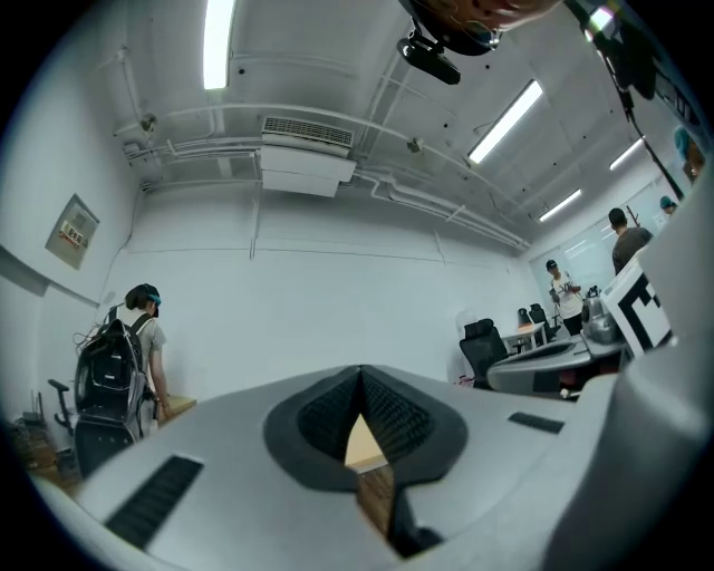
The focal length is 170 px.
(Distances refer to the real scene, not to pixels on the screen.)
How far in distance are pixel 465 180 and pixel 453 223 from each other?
2.944ft

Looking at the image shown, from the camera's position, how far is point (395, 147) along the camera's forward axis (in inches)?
71.54

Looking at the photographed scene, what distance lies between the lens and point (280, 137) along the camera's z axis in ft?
3.504

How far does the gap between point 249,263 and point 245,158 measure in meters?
1.363

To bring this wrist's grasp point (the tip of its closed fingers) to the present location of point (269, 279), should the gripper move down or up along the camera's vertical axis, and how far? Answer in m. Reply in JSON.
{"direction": "up", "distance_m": 0.098}

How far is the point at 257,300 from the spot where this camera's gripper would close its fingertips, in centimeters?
137.6

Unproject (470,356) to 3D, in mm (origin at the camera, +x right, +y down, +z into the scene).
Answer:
(1086, 705, 1408)

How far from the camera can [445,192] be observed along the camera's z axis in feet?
7.699

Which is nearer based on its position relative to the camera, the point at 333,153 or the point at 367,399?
the point at 367,399

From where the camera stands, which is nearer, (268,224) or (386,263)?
(268,224)

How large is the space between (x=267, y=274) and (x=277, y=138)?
117.4 cm

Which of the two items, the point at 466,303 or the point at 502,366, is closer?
the point at 502,366

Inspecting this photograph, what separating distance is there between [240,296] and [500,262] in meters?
4.507

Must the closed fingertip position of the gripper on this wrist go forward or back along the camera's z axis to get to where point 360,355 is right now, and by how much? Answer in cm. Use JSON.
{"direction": "forward", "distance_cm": 122.6}

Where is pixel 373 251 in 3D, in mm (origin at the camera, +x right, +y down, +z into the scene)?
(151, -365, 1823)

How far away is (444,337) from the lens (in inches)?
67.44

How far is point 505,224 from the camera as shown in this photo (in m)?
3.225

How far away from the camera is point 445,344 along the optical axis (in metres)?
1.684

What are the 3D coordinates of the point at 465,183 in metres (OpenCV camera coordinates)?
(2.020, -1.928, 2.613)

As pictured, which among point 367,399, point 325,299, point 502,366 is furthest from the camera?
point 325,299

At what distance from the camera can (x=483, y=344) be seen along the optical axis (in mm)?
1524

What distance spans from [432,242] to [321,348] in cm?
204.5

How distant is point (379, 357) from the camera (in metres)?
1.382

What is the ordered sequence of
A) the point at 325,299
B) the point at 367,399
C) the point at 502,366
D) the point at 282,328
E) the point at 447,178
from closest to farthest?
the point at 367,399
the point at 502,366
the point at 282,328
the point at 325,299
the point at 447,178

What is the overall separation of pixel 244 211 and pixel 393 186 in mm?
1634

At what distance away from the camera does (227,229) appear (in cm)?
132.4

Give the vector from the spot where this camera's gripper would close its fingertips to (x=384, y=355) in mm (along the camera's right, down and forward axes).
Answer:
(210, 566, 1294)
